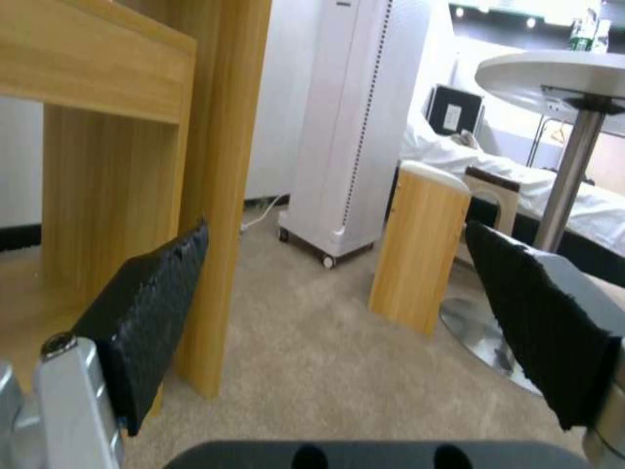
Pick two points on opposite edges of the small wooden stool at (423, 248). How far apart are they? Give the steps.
True size ≈ 20.4 cm
Edges: (385, 238), (454, 256)
Apparent size = √((454 − 385)² + (256 − 238)²) = 71 px
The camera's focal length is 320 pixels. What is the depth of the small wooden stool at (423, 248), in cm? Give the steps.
Depth = focal length × true size ÷ apparent size = 320 × 20.4 ÷ 71 = 91.9 cm
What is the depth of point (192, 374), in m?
0.539
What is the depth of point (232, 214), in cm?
47.7
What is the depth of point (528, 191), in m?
1.550
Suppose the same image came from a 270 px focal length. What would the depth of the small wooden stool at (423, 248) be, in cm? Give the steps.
Depth = focal length × true size ÷ apparent size = 270 × 20.4 ÷ 71 = 77.6 cm
